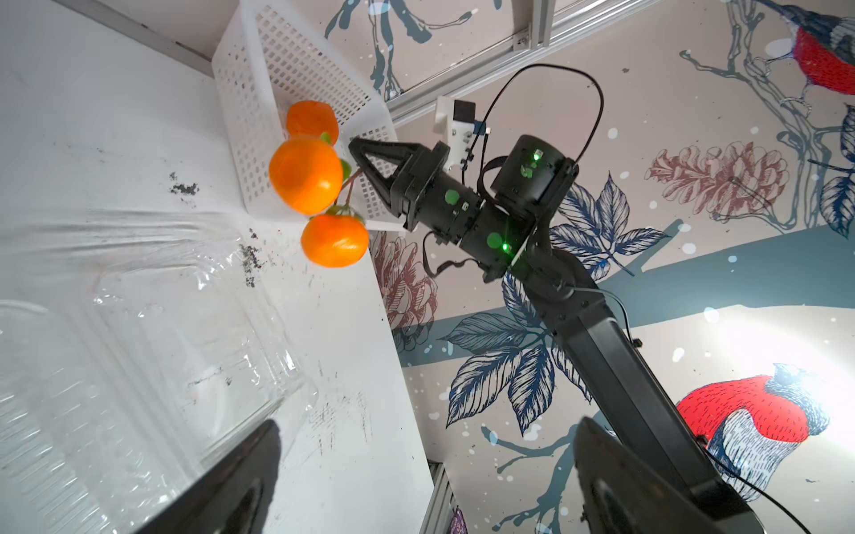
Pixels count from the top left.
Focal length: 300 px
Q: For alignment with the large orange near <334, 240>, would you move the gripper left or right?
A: In the photo, the large orange near <334, 240> is found to the left of the gripper.
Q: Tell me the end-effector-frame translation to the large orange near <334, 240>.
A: The fingertips will meet the large orange near <334, 240> after a gripper-frame move of 9.1 cm to the left, 2.9 cm down and 21.3 cm forward.
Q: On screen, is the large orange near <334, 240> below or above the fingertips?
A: In the frame, the large orange near <334, 240> is above the fingertips.
